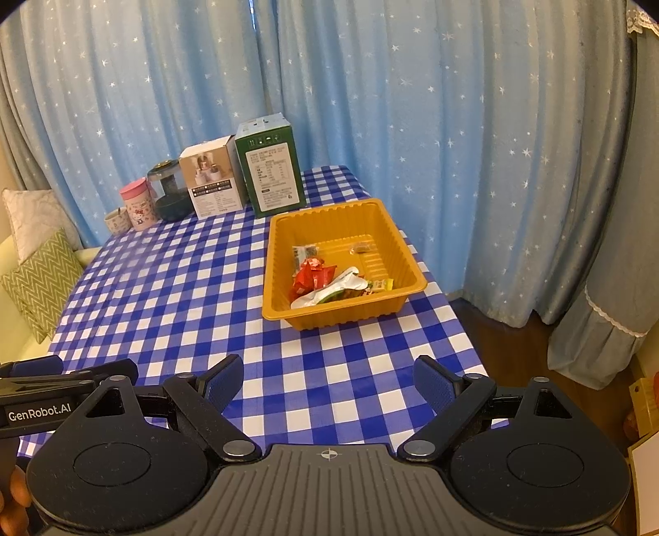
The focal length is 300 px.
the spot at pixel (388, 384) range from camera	35 centimeters
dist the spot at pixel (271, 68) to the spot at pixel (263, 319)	76 centimeters
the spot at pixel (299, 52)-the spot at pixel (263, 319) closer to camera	the spot at pixel (263, 319)
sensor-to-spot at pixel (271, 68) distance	74 centimeters
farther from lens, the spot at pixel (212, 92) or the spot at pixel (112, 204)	the spot at pixel (112, 204)
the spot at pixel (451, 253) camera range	118 centimeters
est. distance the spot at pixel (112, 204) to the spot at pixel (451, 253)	150 centimeters
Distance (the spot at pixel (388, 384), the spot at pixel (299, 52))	84 centimeters
